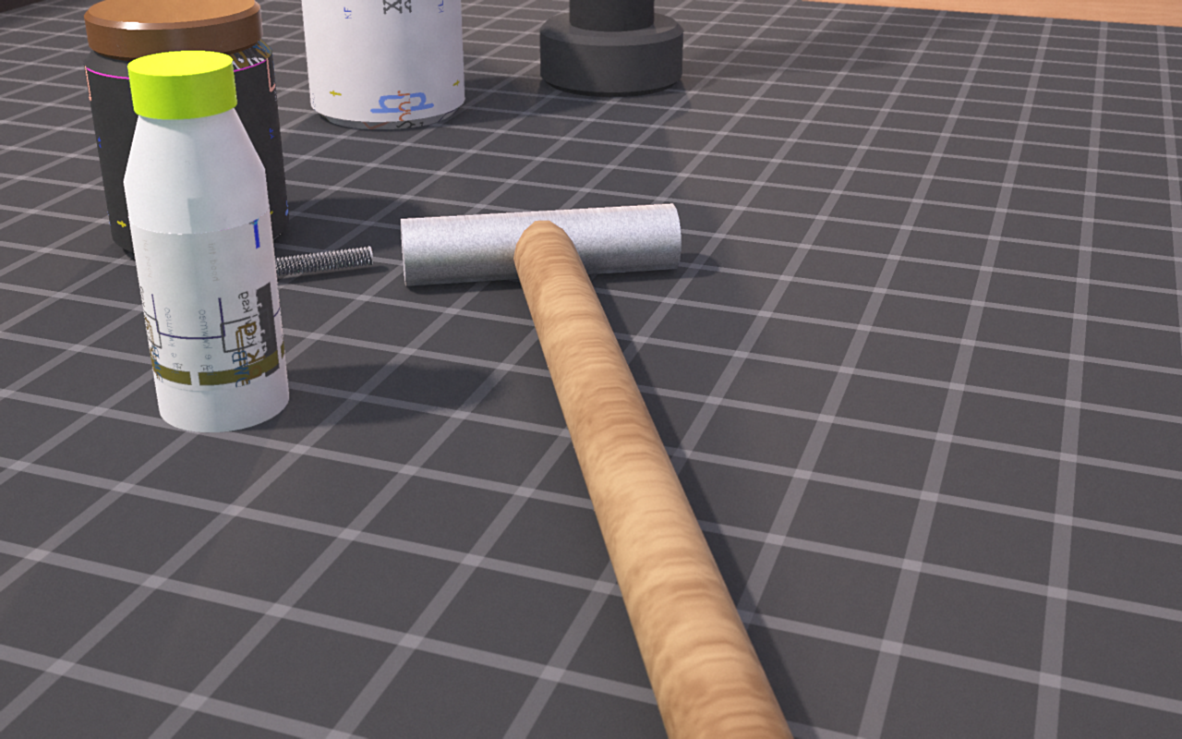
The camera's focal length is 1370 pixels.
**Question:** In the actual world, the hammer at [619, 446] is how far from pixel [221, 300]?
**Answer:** 13.5 cm

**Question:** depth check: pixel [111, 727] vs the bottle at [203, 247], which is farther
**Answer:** the bottle at [203, 247]

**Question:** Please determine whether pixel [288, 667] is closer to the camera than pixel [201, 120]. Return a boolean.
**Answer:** true

